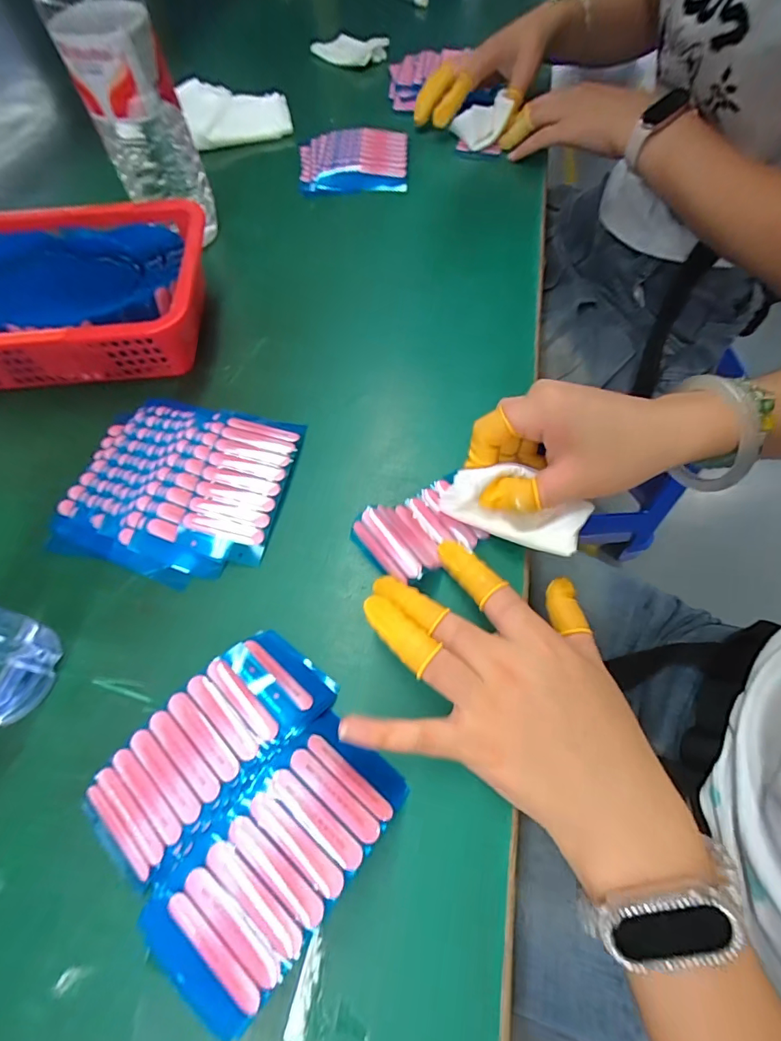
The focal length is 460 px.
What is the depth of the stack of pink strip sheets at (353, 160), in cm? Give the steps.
Opposite edges: (300, 161), (408, 159)
Actual size ≈ 11.8 cm
Size in the image = √((408 − 300)² + (161 − 159)²) = 108 px
Depth = focal length × actual size ÷ size in the image = 460 × 11.8 ÷ 108 = 50.3 cm
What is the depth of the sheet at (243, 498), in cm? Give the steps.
Opposite edges: (263, 419), (230, 562)
Actual size ≈ 10.0 cm
Size in the image = √((263 − 230)² + (562 − 419)²) = 147 px
Depth = focal length × actual size ÷ size in the image = 460 × 10.0 ÷ 147 = 31.3 cm
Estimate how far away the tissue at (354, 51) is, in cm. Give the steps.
Opposite edges: (310, 47), (387, 55)
Actual size ≈ 10.6 cm
Size in the image = √((387 − 310)² + (55 − 47)²) = 77 px
Depth = focal length × actual size ÷ size in the image = 460 × 10.6 ÷ 77 = 63.3 cm
